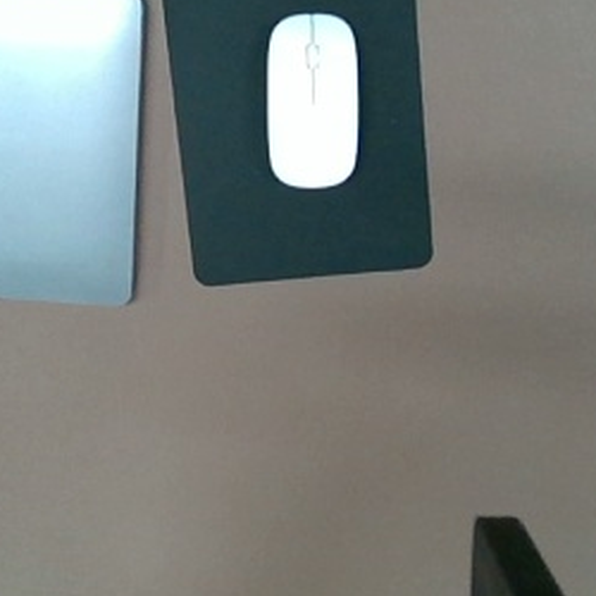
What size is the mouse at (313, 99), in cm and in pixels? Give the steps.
Real span ≈ 11.4 cm
Endpoints: (313, 13), (313, 189)
Span in the image = 189 - 13 = 176 px
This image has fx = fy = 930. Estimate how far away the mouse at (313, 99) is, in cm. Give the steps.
Distance = focal length * real span / span in the image = 930 * 11.4 / 176 = 60.2 cm
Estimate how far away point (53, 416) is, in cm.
66.1
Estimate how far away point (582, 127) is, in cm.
61.3
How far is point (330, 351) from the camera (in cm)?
64.7
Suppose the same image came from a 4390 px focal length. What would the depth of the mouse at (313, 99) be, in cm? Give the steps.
Distance = focal length * real span / span in the image = 4390 * 11.4 / 176 = 284.4 cm
